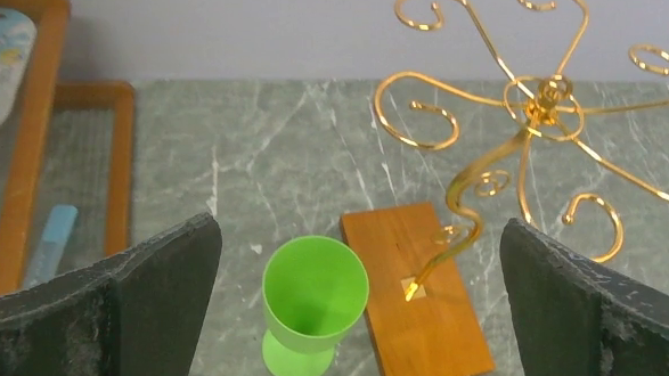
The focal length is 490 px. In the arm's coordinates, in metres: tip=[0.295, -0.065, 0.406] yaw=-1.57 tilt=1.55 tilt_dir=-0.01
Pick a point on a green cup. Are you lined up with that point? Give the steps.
Green cup: pixel (313, 279)
Where the gripper would land, going straight down: below the image
Offset right in the image ≈ 0.011 m
Offset up in the image ≈ 0.111 m
Image right, in the arm's axes = (cos(yaw), sin(yaw)) = (cos(-1.57), sin(-1.57)) = (0.001, -1.000)
Image up, in the arm's axes = (-sin(yaw), cos(yaw)) = (1.000, 0.001)
Move = offset right · image right + offset up · image up = 0.011 · (0.001, -1.000) + 0.111 · (1.000, 0.001) = (0.111, -0.011) m
Target = tip + move = (0.295, -0.065) + (0.111, -0.011) = (0.406, -0.076) m
Distance to move = √(0.111² + (-0.011)²) = 0.112 m
Lined up (within 0.02 m)? 0.112 ≥ 0.02, so no
